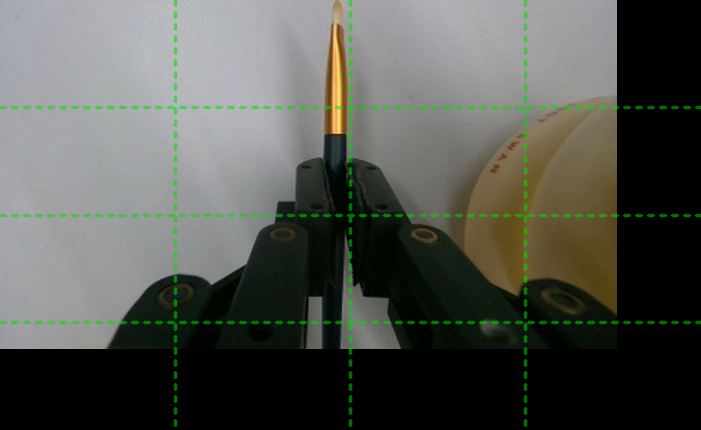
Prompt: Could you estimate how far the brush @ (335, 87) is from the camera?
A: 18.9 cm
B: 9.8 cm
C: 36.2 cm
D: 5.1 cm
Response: B: 9.8 cm

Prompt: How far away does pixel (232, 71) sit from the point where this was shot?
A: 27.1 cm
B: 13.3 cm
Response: B: 13.3 cm

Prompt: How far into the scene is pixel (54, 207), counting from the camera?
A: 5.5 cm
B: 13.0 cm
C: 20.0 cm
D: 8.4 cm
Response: B: 13.0 cm

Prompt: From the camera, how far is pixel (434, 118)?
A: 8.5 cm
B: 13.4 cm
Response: B: 13.4 cm

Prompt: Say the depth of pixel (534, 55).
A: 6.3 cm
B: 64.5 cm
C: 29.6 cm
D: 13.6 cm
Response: D: 13.6 cm

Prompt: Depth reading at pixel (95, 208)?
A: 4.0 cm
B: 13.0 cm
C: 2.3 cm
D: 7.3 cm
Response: B: 13.0 cm

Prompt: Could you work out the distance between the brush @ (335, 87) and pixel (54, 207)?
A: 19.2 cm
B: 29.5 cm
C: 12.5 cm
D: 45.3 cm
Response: C: 12.5 cm

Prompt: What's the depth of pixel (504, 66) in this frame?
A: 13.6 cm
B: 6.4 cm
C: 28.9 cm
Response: A: 13.6 cm

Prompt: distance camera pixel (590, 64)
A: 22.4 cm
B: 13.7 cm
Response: B: 13.7 cm

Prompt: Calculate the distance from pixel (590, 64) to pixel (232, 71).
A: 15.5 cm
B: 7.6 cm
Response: A: 15.5 cm

